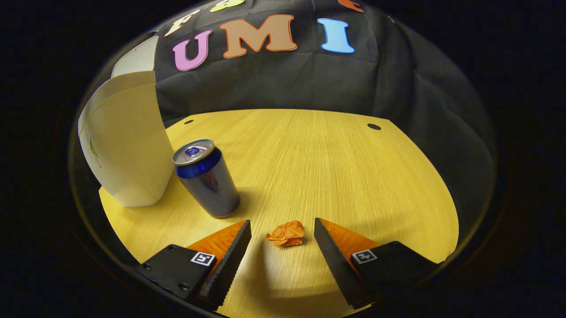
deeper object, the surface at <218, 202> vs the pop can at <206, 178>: the surface at <218, 202>
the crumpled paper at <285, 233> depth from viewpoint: 14.8 cm
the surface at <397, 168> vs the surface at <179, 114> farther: the surface at <179, 114>
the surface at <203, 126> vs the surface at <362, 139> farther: the surface at <203, 126>
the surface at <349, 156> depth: 28.1 cm
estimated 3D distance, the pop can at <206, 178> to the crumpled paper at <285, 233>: 10.9 cm
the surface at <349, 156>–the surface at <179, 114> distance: 96.1 cm
